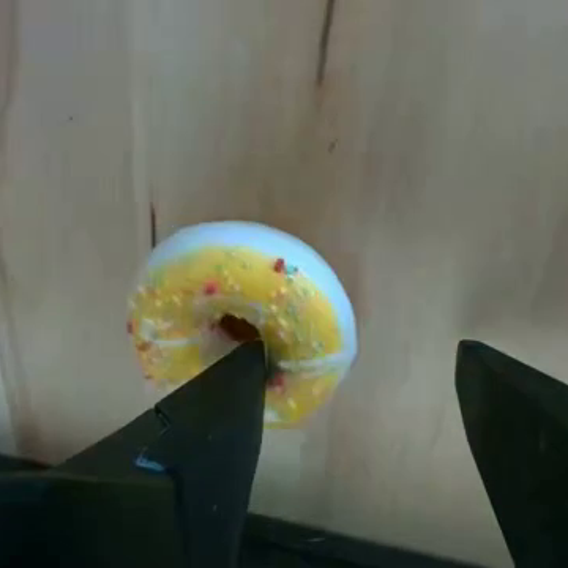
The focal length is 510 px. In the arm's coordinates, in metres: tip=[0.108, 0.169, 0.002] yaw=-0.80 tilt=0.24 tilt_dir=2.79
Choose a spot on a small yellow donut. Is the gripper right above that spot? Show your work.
Small yellow donut: at (242, 321)
Spot straight below the gripper: (379, 342)
Gap right in the picture ≈ -0.026 m
Gap up in the picture ≈ 0.013 m
Picture right, in the arm's axes = (cos(yaw), sin(yaw)) = (cos(-0.80), sin(-0.80)) = (0.697, -0.717)
Picture up, in the arm's axes = (-sin(yaw), cos(yaw)) = (0.717, 0.697)
Move = gap right · picture right + gap up · picture up = -0.026 · (0.697, -0.717) + 0.013 · (0.717, 0.697) = (-0.009, 0.028) m
New position = tip + move = (0.108, 0.169) + (-0.009, 0.028) = (0.099, 0.197) m
Length of the move = √((-0.009)² + 0.028²) = 0.029 m
Lined up (within 0.02 m)? 0.029 ≥ 0.02, so no
